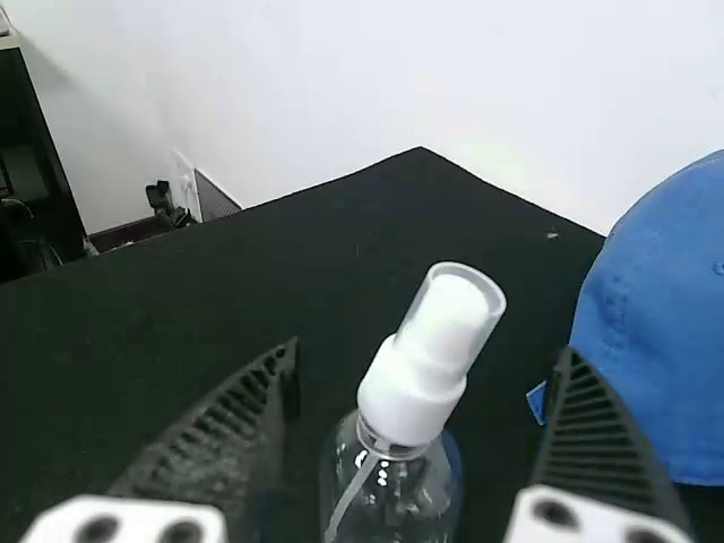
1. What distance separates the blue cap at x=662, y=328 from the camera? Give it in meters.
0.212
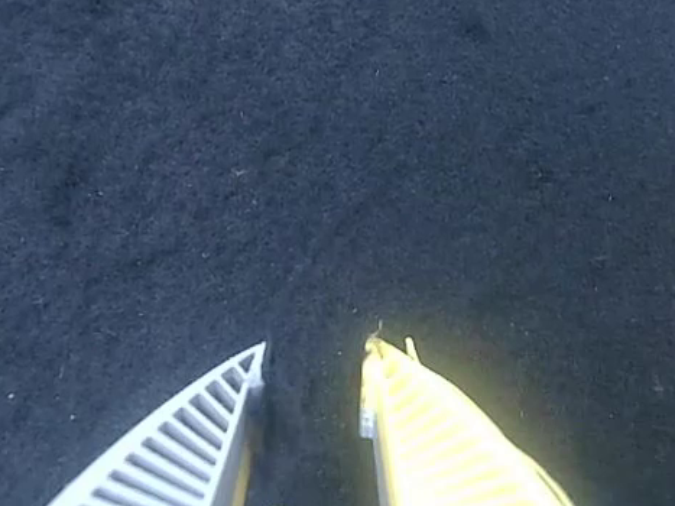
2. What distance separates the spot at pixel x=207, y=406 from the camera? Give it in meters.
0.116
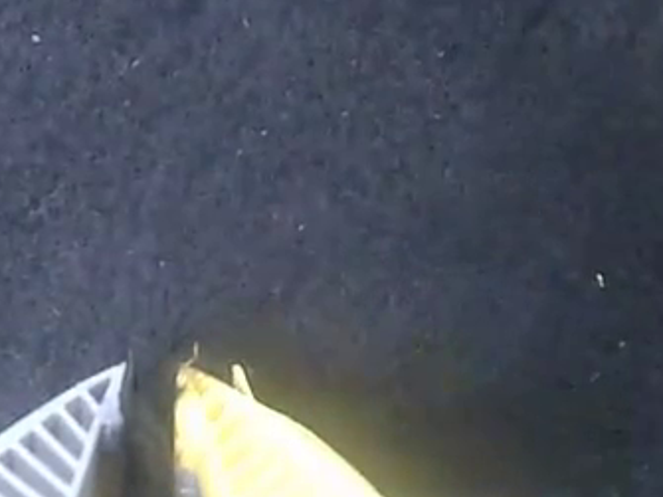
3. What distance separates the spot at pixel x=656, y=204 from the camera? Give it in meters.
0.157
